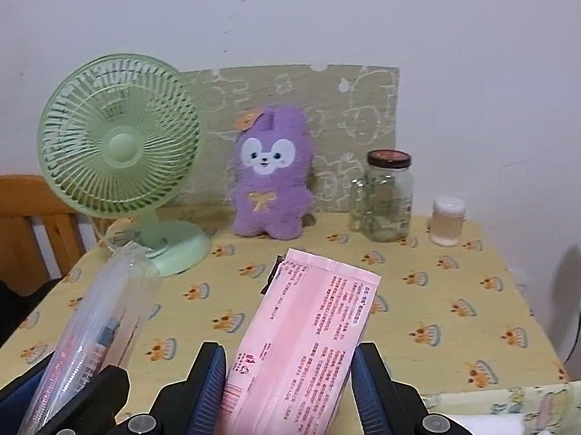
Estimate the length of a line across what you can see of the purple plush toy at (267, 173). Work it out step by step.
Actual span ≈ 11.7 cm
Endpoints: (236, 173), (307, 173)
Span in the image = 307 − 236 = 71 px
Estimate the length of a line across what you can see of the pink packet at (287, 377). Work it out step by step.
Actual span ≈ 3.7 cm
Endpoints: (235, 357), (340, 398)
Span in the image = √((340 − 235)² + (398 − 357)²) = 113 px
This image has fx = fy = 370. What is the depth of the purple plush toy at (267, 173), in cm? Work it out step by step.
Distance = focal length × actual span ÷ span in the image = 370 × 11.7 ÷ 71 = 61.0 cm
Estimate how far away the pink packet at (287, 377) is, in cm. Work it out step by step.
Distance = focal length × actual span ÷ span in the image = 370 × 3.7 ÷ 113 = 12.1 cm
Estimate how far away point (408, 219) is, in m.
0.58
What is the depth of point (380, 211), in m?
0.57
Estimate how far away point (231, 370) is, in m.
0.12
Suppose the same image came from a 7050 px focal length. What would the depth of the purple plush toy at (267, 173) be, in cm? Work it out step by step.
Distance = focal length × actual span ÷ span in the image = 7050 × 11.7 ÷ 71 = 1161.8 cm
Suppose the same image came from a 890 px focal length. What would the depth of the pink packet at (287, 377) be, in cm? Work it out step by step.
Distance = focal length × actual span ÷ span in the image = 890 × 3.7 ÷ 113 = 29.1 cm
